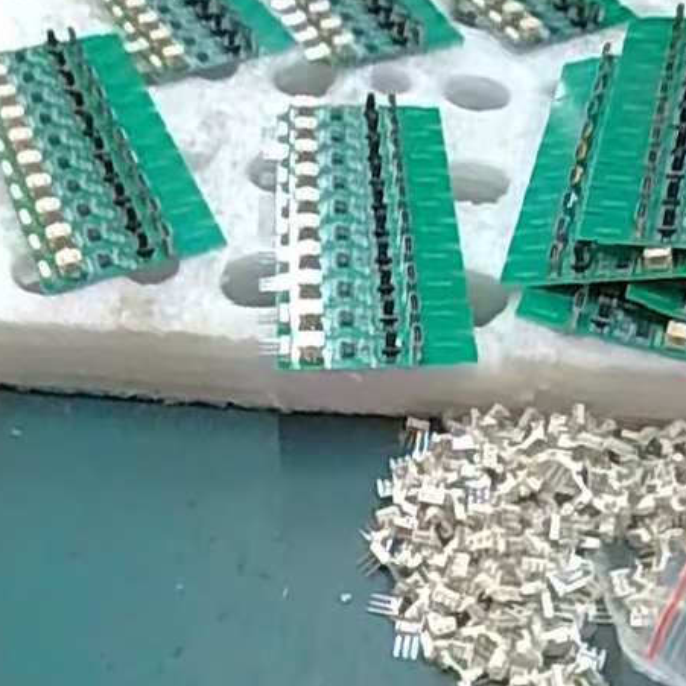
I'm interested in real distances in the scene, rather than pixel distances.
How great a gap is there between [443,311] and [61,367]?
0.129 metres

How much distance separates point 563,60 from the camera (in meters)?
0.446

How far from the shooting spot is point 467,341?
1.081 ft

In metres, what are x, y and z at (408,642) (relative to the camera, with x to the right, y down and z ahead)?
(0.019, 0.087, 0.288)

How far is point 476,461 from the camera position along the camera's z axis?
320mm

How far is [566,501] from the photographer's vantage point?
30.8cm

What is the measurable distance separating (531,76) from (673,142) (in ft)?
0.325

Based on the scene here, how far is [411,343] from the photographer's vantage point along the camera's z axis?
32.4 cm

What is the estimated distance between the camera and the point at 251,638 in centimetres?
29.2

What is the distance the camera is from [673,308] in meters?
0.328

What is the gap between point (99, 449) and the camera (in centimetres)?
34.9

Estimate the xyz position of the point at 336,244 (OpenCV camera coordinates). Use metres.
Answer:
(-0.002, -0.032, 0.360)

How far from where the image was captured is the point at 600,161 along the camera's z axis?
0.371 metres

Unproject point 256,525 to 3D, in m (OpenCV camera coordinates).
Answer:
(-0.027, 0.057, 0.317)

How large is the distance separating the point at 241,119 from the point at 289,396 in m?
0.126

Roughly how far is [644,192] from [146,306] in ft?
0.541

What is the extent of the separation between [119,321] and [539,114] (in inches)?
7.38
